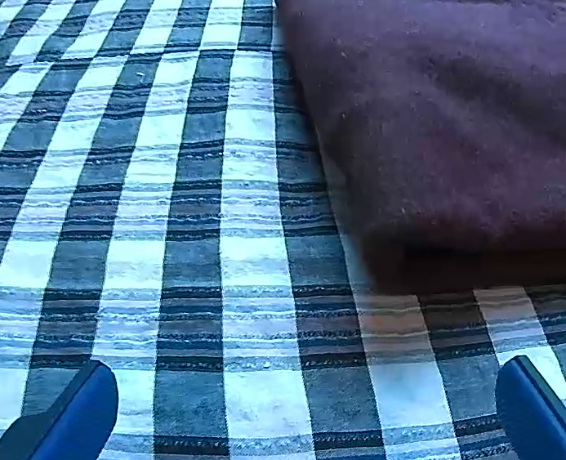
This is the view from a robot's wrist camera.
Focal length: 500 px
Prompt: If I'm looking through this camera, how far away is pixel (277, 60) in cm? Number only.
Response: 27.0

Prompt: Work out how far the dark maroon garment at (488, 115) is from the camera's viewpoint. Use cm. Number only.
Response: 18.3

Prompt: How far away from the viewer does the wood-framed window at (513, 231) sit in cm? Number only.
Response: Not in frame.

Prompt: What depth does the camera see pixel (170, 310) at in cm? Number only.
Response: 16.3

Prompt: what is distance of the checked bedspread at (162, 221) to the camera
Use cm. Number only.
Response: 18.9

